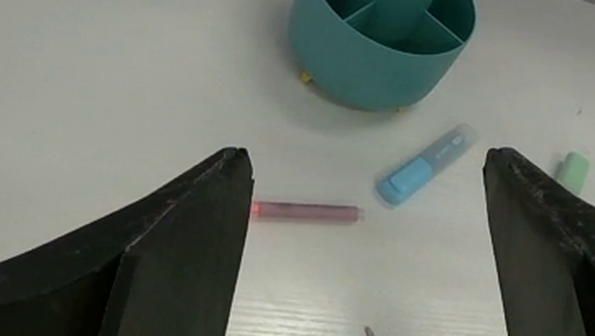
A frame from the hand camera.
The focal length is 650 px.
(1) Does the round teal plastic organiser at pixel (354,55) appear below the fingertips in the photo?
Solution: No.
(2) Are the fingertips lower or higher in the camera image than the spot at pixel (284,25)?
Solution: Lower.
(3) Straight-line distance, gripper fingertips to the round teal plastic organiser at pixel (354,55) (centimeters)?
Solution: Approx. 34.8 centimeters.
